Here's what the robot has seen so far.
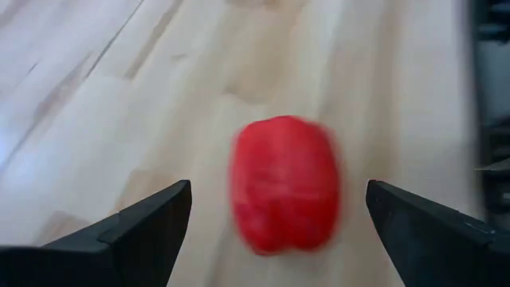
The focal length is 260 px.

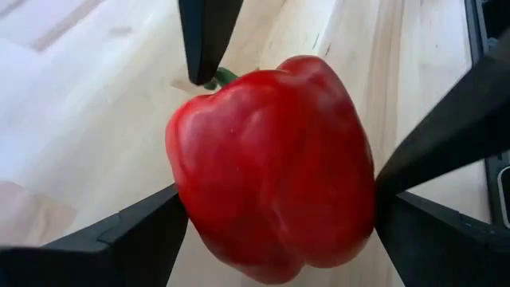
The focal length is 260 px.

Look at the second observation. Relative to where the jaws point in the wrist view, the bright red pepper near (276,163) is 2.7 cm up.
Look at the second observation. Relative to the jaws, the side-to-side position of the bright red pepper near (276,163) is 0.5 cm left.
